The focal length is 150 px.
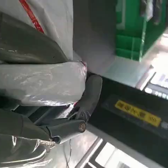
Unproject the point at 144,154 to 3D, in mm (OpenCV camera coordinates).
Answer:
(98, 116, 253)

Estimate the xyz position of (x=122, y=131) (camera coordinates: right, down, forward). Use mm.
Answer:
(72, 89, 292)

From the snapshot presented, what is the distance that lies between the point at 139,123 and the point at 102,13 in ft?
0.913

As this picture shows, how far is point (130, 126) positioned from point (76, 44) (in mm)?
205

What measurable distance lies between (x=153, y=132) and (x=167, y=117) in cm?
5.0

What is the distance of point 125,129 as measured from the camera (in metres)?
0.294

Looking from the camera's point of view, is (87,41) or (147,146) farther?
(87,41)

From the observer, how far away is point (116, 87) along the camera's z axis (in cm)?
38.7

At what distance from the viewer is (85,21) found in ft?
1.122

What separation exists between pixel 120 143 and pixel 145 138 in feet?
0.145

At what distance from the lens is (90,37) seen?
14.92 inches

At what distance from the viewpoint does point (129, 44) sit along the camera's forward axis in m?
0.481

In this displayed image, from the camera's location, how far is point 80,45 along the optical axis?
1.165 feet

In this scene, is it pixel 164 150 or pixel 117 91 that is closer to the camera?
pixel 164 150

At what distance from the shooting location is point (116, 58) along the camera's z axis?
22.53 inches

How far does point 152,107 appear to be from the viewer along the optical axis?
327 mm
